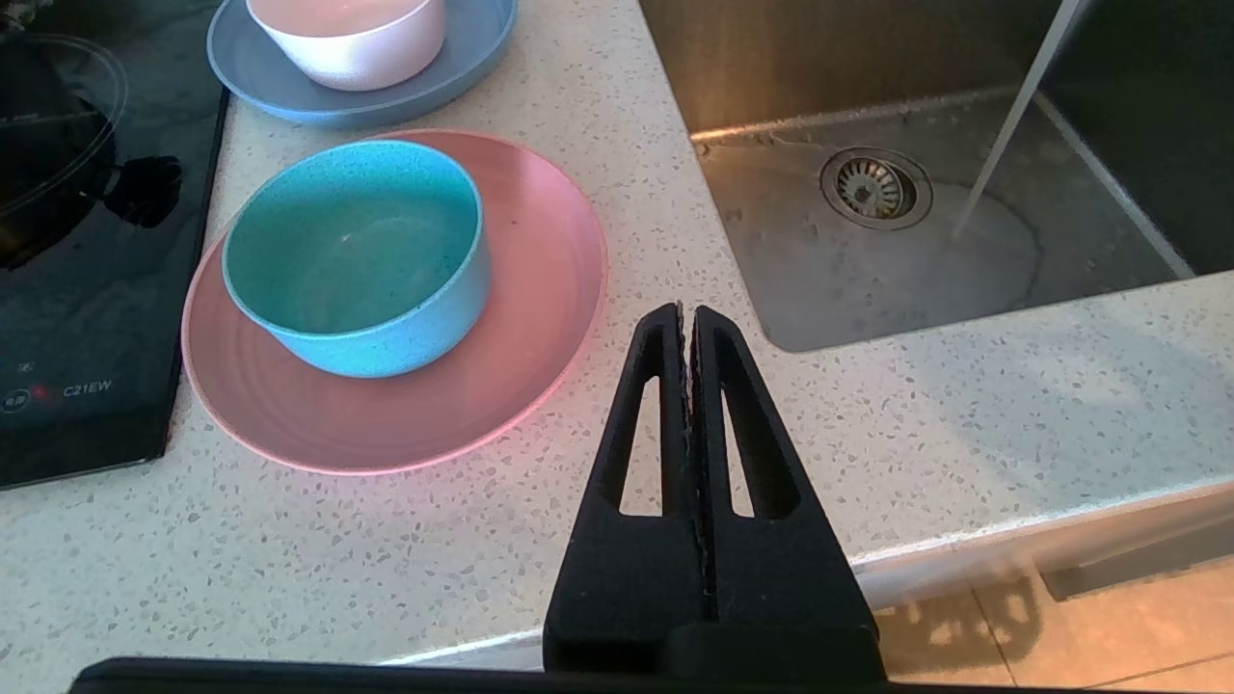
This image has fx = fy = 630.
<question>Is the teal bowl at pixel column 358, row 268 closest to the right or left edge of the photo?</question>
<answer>left</answer>
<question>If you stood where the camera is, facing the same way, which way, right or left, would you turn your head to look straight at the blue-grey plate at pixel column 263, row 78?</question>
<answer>left</answer>
